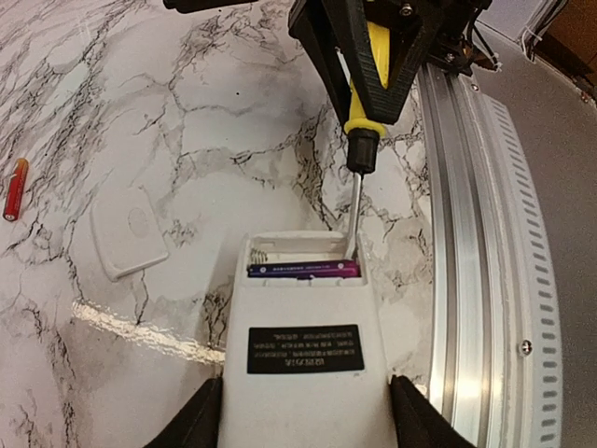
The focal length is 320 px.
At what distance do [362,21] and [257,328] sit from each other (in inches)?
5.24

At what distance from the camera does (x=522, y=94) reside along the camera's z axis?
0.341 m

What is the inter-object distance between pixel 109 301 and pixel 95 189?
0.226ft

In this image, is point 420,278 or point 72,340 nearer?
point 72,340

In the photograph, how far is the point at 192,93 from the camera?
0.206m

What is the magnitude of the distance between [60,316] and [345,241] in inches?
5.79

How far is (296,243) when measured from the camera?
13.7cm

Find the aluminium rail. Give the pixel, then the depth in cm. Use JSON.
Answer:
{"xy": [466, 280], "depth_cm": 18.2}

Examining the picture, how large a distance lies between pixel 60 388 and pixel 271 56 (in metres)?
0.280

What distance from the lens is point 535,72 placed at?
1.366 ft

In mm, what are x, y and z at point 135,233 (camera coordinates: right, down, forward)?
(-88, 2, 150)

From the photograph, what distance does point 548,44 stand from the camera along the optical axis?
0.500 meters

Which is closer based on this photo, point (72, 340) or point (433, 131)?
point (72, 340)

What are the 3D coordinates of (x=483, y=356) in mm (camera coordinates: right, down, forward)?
(109, 76, 160)

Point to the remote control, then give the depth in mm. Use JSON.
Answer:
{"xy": [303, 327], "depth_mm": 101}

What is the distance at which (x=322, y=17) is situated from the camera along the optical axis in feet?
0.474

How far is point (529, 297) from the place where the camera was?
186 millimetres

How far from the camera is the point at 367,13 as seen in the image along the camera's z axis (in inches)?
5.00

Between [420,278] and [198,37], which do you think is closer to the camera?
[420,278]
